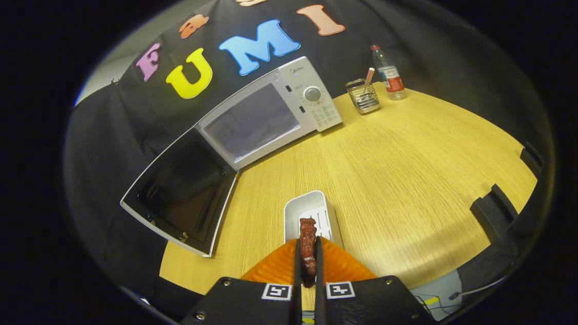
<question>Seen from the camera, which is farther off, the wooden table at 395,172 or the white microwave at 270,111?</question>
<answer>Farther: the white microwave</answer>
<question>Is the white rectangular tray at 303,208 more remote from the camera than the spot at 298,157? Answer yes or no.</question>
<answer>no</answer>
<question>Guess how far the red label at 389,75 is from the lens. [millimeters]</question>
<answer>Estimated at 354 mm.</answer>
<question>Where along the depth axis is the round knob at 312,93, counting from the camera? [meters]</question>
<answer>I'd say 0.38 m.</answer>
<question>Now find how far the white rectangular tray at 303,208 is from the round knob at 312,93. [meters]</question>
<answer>Around 0.31 m, point to point.</answer>
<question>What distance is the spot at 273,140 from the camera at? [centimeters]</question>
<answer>It's about 52 cm away.</answer>
